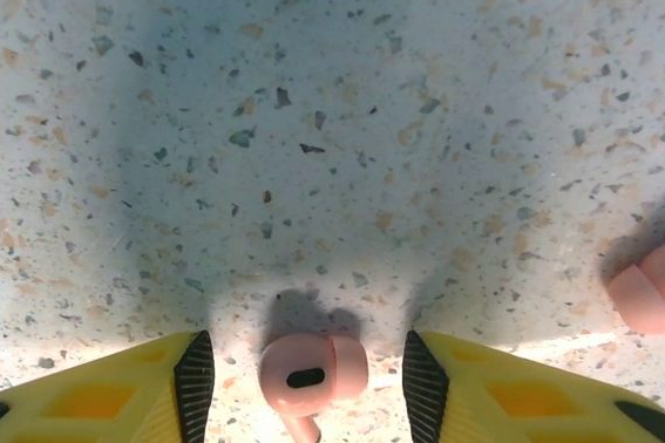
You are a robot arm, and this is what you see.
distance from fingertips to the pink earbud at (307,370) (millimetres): 8
